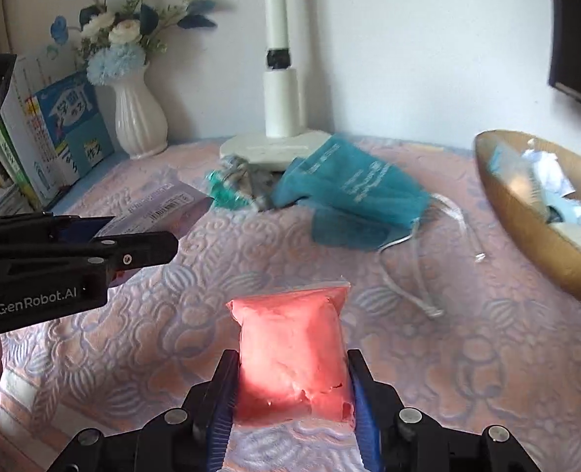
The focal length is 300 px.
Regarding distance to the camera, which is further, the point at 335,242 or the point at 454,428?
the point at 335,242

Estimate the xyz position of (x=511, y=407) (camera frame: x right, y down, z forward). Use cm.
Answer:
(13.5, 9.7, 12.3)

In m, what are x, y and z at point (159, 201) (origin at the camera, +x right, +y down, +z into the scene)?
(-0.079, -0.023, 0.172)

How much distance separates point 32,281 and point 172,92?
0.50 m

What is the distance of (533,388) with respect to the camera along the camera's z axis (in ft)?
0.42

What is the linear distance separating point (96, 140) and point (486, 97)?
72.0 cm

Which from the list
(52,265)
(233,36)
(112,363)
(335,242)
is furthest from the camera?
(233,36)

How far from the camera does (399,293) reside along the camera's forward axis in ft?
0.66

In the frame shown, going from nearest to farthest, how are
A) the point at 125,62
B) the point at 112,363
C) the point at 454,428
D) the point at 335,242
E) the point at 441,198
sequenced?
the point at 454,428 → the point at 112,363 → the point at 335,242 → the point at 441,198 → the point at 125,62

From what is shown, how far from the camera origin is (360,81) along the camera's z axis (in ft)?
1.35

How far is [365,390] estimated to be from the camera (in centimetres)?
8.1

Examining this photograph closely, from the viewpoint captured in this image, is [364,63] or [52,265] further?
[364,63]

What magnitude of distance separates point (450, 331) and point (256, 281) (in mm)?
144

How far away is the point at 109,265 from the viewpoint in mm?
118

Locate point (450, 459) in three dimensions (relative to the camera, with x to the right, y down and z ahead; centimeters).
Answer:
(4.2, 5.6, 5.4)

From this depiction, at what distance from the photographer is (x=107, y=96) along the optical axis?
493 millimetres

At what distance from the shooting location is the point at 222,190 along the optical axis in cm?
28.7

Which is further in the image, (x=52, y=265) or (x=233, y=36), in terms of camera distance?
(x=233, y=36)

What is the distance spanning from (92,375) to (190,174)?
273 millimetres

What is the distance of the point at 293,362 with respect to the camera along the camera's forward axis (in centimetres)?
9.2

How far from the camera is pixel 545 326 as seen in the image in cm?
16.1

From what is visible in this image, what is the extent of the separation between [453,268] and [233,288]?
0.17 m

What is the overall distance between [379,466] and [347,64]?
1.549ft
